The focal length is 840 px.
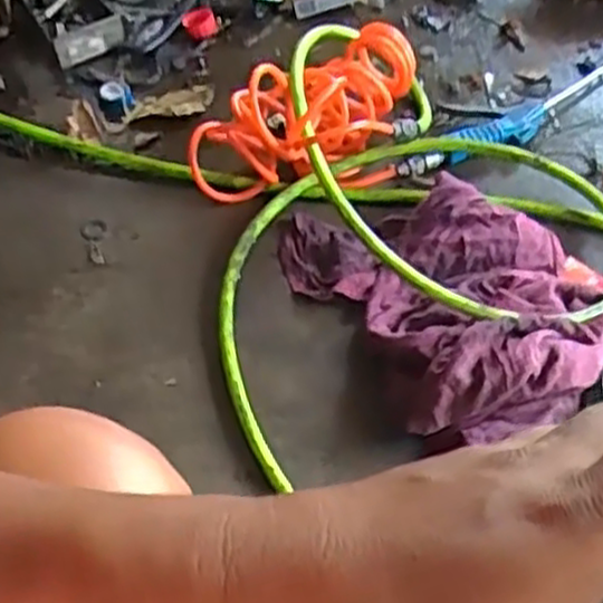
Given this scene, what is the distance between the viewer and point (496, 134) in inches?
40.77

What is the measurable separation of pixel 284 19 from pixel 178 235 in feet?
1.469

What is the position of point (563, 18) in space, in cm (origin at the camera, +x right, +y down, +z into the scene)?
(37.1, -39.4, 124.8)

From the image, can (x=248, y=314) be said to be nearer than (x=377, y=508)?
No

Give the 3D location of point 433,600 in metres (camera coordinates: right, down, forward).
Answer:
(0.029, 0.066, 0.179)

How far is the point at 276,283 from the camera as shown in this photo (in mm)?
916

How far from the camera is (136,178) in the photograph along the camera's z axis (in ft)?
3.396

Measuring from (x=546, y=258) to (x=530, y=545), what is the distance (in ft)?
2.350

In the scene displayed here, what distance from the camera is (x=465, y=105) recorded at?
3.575ft

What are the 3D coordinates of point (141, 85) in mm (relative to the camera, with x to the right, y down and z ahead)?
(-211, -279, 1163)

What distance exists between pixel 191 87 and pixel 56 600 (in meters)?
0.997

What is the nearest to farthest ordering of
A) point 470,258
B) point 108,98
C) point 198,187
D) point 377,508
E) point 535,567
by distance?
1. point 535,567
2. point 377,508
3. point 470,258
4. point 198,187
5. point 108,98

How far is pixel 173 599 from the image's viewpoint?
191 millimetres

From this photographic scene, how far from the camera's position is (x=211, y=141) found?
39.27 inches

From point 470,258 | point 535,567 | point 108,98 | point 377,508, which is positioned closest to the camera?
point 535,567

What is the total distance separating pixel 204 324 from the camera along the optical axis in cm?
87.0

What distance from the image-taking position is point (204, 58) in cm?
114.8

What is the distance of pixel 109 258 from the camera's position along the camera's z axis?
3.111 ft

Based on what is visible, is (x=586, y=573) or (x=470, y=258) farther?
(x=470, y=258)

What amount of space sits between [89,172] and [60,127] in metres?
0.102

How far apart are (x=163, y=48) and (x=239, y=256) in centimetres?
38.4

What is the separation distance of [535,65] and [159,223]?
21.43 inches

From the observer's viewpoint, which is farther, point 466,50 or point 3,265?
point 466,50
